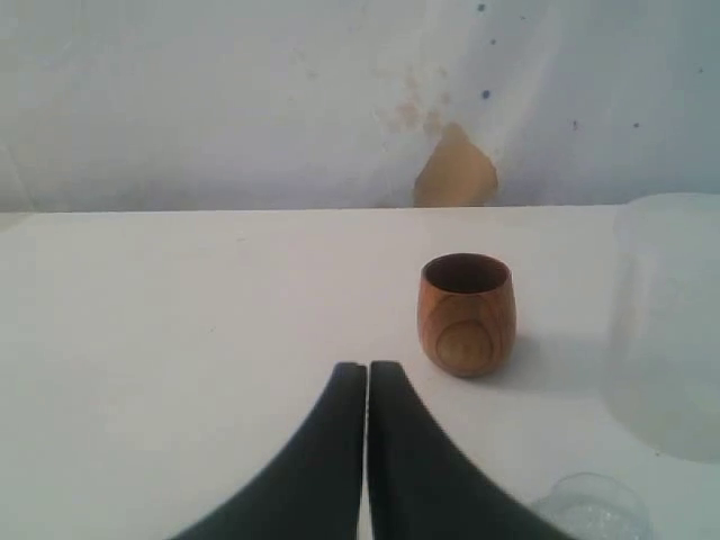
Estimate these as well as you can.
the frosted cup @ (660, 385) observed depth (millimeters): 400
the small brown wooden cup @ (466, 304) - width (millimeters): 72
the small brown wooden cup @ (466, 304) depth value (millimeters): 394
